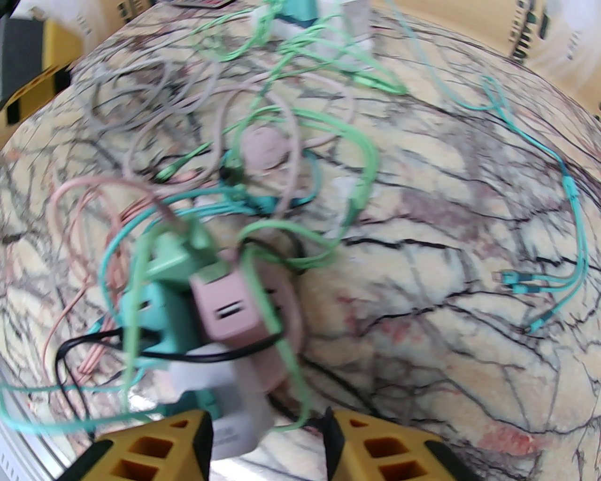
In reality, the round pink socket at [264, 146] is 4 cm wide.
